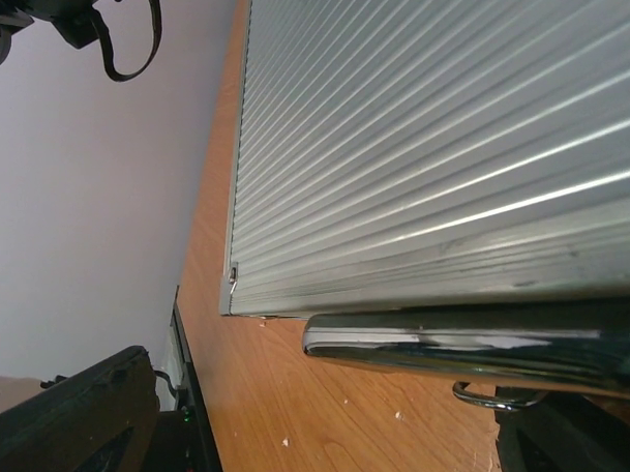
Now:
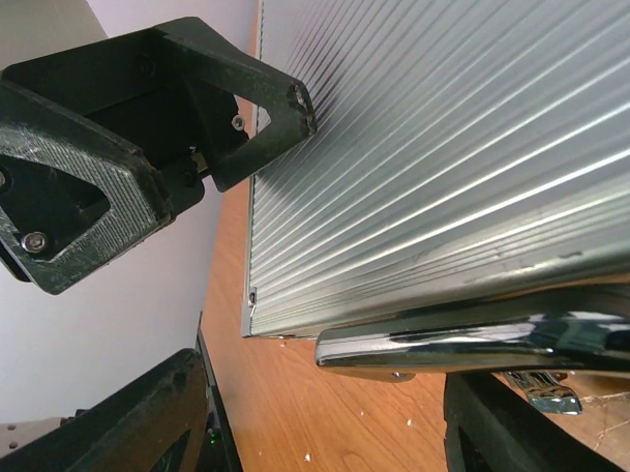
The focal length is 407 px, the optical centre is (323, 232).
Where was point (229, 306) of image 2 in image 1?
[207, 282]
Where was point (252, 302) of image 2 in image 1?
[233, 278]
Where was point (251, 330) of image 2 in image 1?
[231, 309]
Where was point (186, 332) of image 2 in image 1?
[162, 306]
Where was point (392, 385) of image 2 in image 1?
[381, 375]
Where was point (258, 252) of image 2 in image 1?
[241, 222]
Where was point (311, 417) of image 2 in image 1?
[291, 401]
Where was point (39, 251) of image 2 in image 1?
moved
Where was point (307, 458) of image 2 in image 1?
[285, 442]
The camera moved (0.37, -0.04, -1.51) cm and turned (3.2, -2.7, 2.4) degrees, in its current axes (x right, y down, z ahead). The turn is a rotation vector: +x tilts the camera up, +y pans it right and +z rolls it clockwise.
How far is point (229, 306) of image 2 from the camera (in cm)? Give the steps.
Match in image 1: (207, 282)
Lens distortion: small
Without the rotation = (207, 282) rotated by (-3.2, 2.7, -2.4) degrees = (229, 309)
Shift in y = 309 - 306 = 3 px, too small to triangulate
Depth by eye: about 48.1 cm
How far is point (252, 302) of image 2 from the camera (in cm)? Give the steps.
Match in image 1: (233, 278)
Lens distortion: small
Without the rotation = (233, 278) rotated by (-3.2, 2.7, -2.4) degrees = (255, 304)
Shift in x = 255 - 252 = 3 px, too small to triangulate
Depth by eye: about 15.9 cm
